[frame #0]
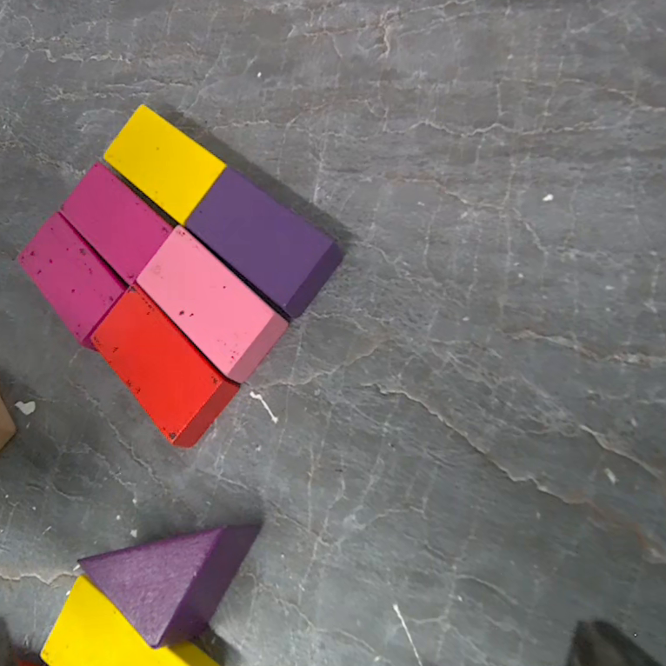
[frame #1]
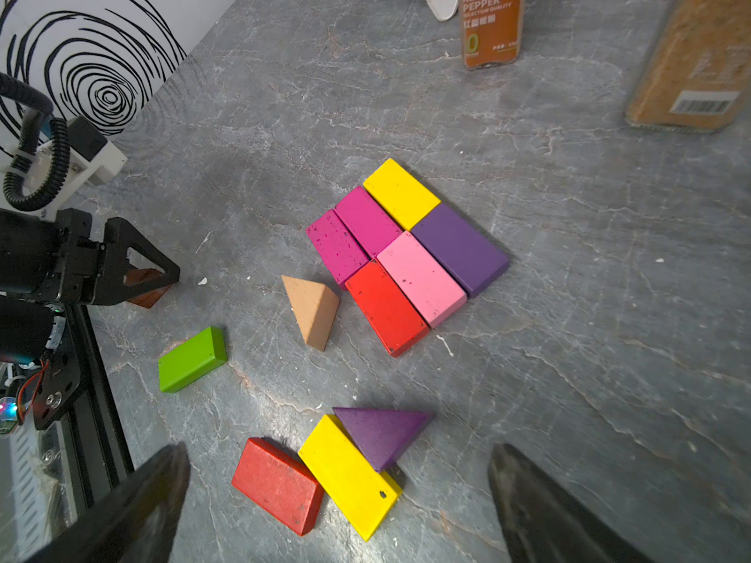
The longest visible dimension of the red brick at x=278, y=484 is 2.4 in.
